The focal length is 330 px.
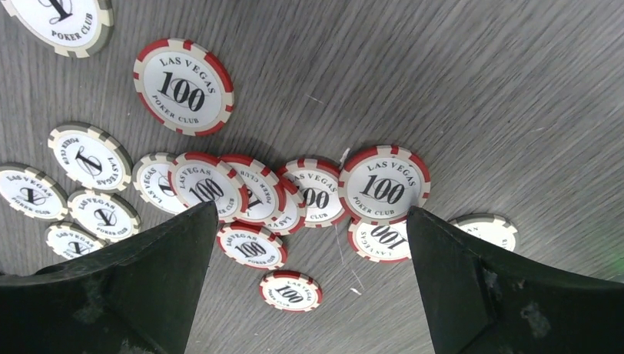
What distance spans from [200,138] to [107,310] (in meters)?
0.087

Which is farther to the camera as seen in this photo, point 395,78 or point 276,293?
point 276,293

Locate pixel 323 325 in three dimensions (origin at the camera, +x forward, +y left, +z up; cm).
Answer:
(23.2, -0.8, -10.3)

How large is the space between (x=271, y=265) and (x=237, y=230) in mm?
32

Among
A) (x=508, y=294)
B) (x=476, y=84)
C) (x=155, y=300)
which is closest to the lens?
(x=508, y=294)

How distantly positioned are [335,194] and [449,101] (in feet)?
0.203

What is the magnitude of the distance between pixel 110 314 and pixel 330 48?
0.101 metres

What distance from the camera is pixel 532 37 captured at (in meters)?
0.106

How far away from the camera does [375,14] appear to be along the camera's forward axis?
0.108 metres

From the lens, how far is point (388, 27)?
0.110 meters

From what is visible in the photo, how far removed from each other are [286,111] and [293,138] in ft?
0.043

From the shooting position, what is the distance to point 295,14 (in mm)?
111

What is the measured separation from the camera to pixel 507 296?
0.234ft

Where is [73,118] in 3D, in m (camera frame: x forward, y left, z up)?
(0.150, 0.108, 0.026)

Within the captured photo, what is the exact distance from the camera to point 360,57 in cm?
11.7

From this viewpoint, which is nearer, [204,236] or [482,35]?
[482,35]

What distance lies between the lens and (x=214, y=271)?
208 millimetres

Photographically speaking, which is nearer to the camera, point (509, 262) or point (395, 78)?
point (509, 262)

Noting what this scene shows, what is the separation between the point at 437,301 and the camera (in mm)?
112

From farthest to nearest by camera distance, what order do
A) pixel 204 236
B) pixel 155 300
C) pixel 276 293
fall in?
pixel 276 293 > pixel 204 236 > pixel 155 300

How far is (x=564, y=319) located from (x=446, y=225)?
60 millimetres

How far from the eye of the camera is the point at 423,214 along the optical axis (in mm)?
129

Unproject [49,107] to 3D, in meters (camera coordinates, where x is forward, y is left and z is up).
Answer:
(0.148, 0.117, 0.031)
